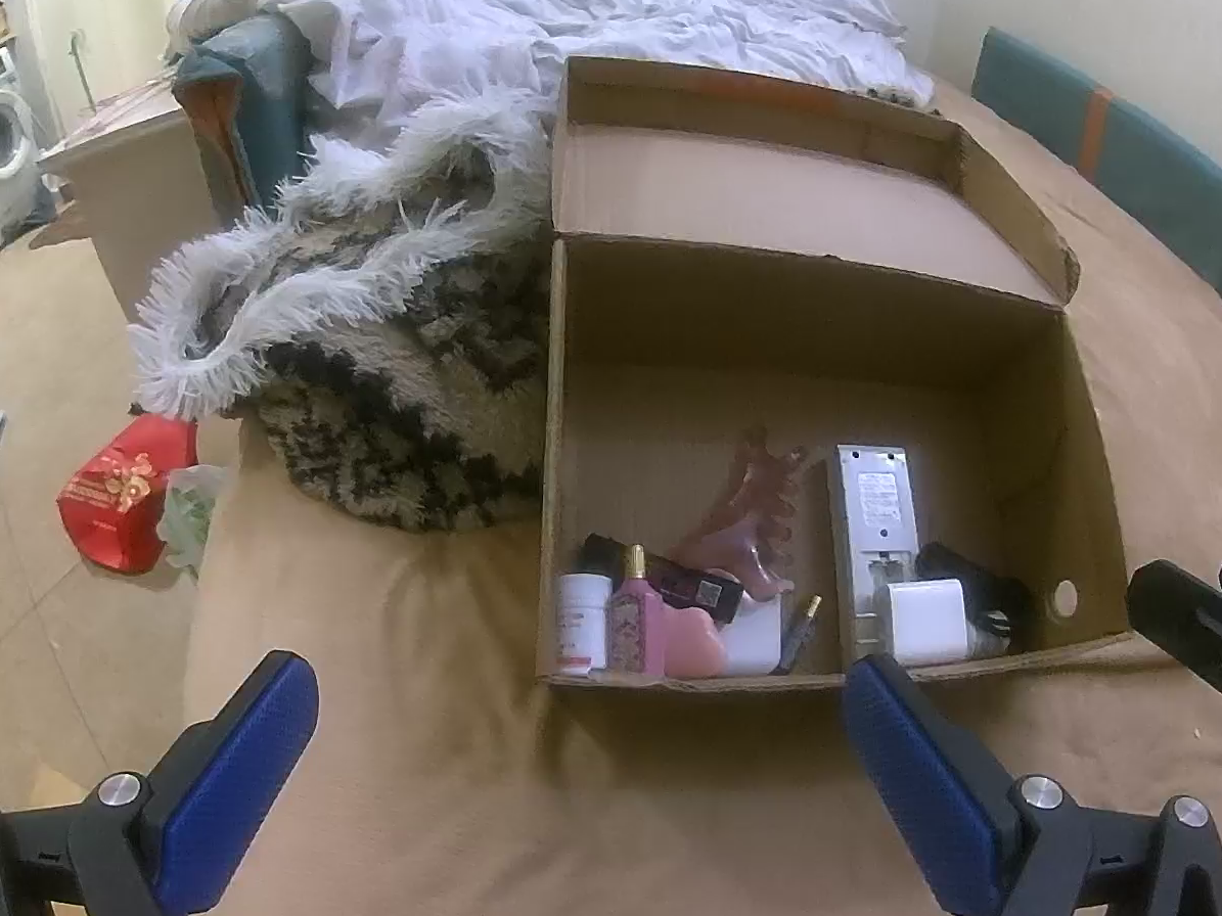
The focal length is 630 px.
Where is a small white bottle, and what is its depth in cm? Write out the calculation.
Pixel: (581, 623)
Endpoints: (578, 675), (586, 573)
Apparent size = √((586 - 578)² + (675 - 573)²) = 102 px
Physical size ≈ 4.7 cm
Depth = focal length × physical size / apparent size = 630 × 4.7 / 102 = 29.0 cm
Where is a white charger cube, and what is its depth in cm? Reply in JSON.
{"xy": [923, 623], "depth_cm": 26.2}
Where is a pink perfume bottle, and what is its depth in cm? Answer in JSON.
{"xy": [636, 620], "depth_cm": 27.6}
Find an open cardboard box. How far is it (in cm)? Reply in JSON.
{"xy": [813, 347], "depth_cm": 32.9}
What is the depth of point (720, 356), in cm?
34.4
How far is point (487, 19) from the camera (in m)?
0.799
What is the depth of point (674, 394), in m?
0.351
